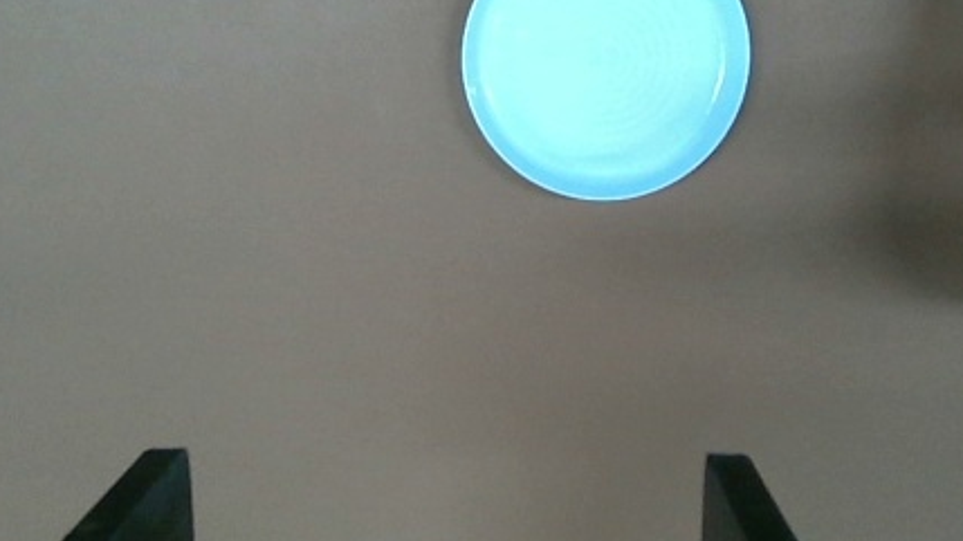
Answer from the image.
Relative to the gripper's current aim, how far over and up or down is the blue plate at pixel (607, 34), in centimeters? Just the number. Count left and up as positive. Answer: (-8.0, 11.7)
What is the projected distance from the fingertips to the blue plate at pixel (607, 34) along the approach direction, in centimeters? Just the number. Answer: 42.6
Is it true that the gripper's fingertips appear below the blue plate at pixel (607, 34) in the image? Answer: yes
